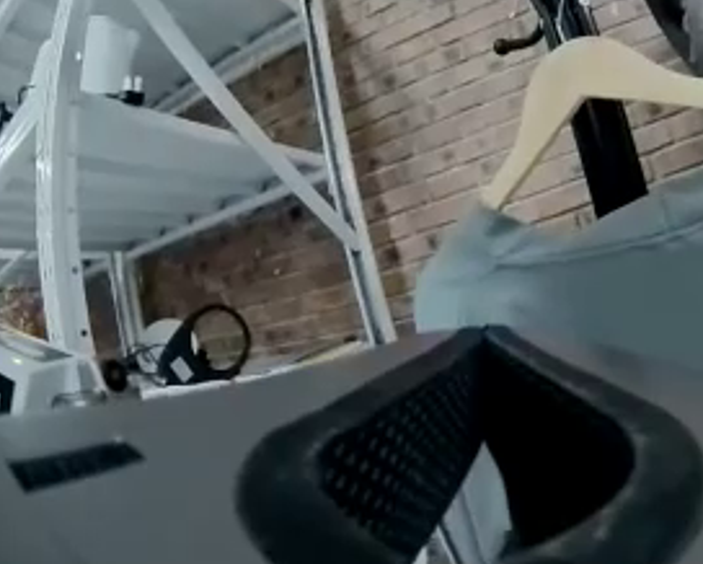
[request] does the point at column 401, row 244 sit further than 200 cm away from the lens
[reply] no
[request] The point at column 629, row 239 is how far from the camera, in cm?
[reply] It's roughly 21.9 cm from the lens.
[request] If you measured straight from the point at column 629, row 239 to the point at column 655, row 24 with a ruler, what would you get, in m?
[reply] Estimated: 0.731 m.
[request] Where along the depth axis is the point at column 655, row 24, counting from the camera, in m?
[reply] Somewhere near 0.522 m.
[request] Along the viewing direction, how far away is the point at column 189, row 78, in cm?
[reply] Maybe 114.8 cm.
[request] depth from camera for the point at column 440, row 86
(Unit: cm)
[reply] Roughly 82.3 cm from the viewpoint.
